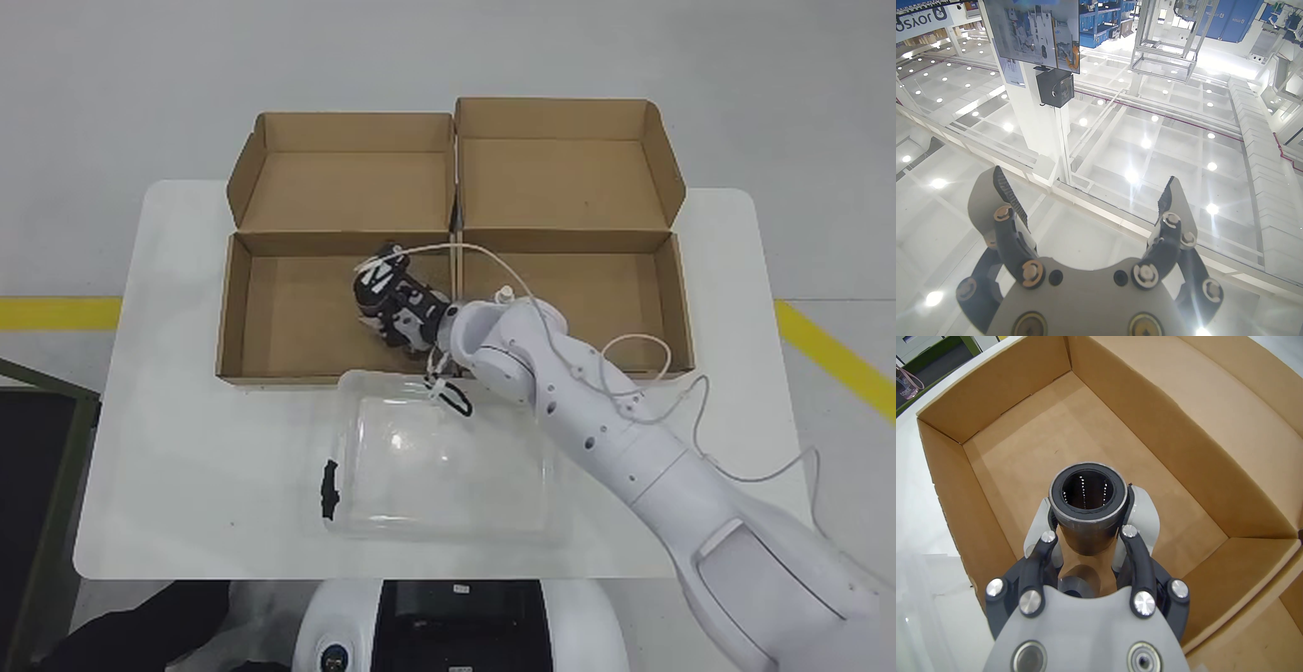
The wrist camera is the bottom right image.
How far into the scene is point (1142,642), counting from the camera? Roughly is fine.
around 5 cm
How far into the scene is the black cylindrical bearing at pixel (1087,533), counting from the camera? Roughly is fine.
around 10 cm
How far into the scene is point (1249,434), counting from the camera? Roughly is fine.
around 12 cm
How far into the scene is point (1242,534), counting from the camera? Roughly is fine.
around 13 cm
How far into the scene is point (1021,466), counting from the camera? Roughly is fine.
around 19 cm
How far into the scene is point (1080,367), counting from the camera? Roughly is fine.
around 19 cm
